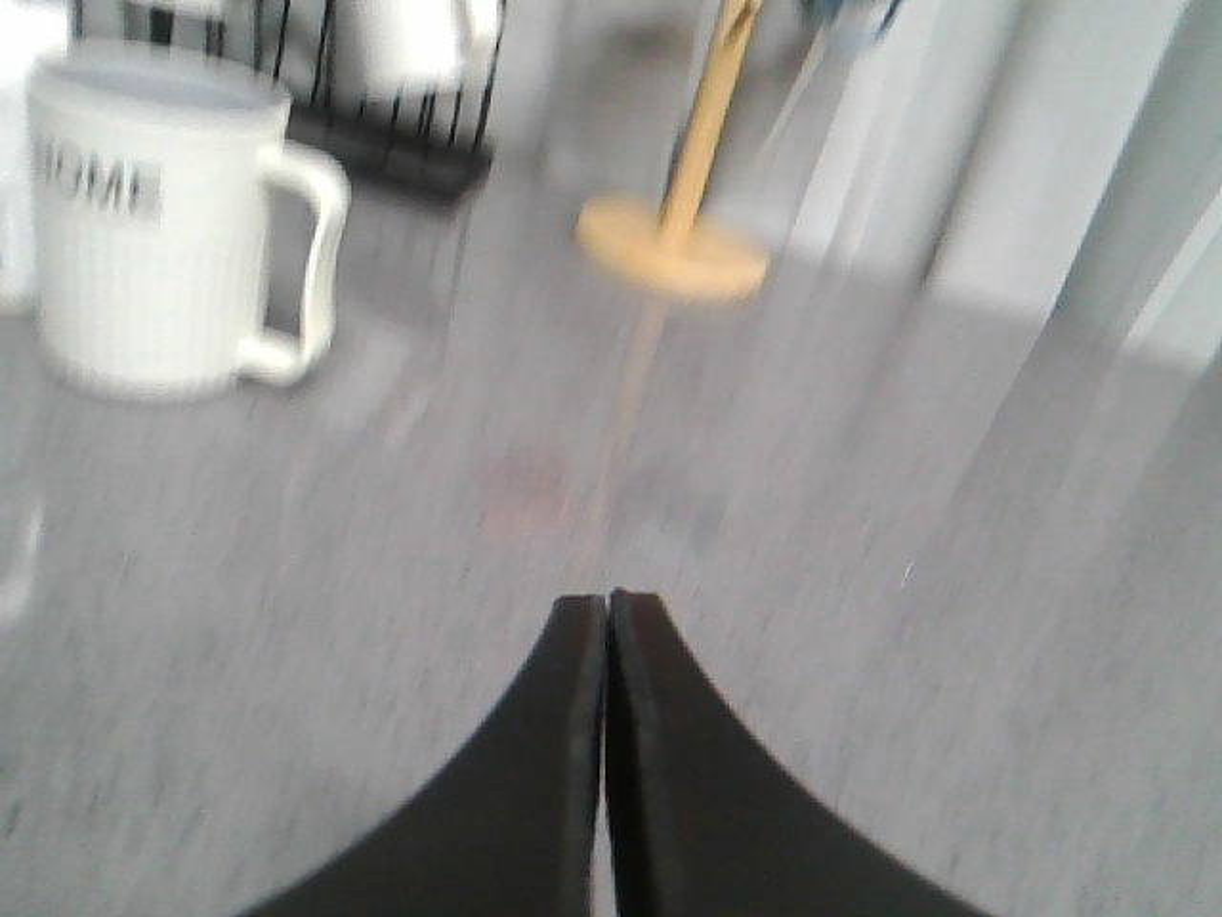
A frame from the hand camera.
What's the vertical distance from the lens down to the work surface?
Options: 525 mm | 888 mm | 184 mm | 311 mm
184 mm
